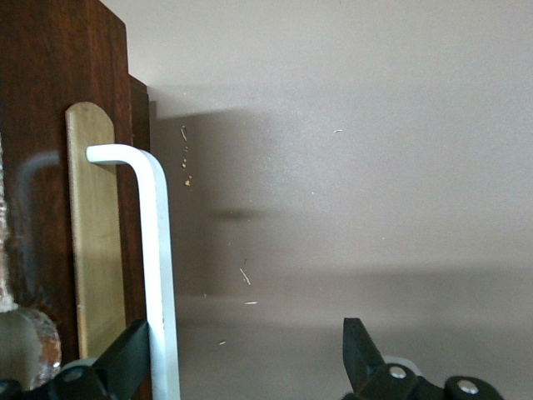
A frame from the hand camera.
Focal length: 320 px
Tell me the sideways offset of the handle at (158, 275) relative to the end effector.
Left by 0.038 m
Using the camera on my hand, how far up or down is the handle at (158, 275) from where I point?
Up by 0.033 m
